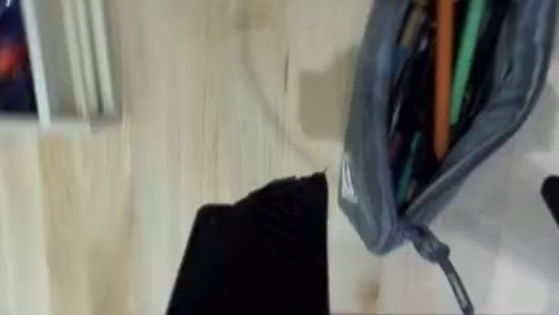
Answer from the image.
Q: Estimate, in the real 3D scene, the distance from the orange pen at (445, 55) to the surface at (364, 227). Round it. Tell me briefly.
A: Approximately 13 cm.
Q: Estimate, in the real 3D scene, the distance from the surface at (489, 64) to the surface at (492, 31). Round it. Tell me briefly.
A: Approximately 2 cm.
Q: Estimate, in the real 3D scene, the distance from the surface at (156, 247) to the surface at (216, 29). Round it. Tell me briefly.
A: Approximately 20 cm.
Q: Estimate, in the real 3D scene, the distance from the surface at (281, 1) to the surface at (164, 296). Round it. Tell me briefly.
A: Approximately 29 cm.
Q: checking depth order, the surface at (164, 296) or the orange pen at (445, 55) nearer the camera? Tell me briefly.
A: Going with the orange pen at (445, 55).
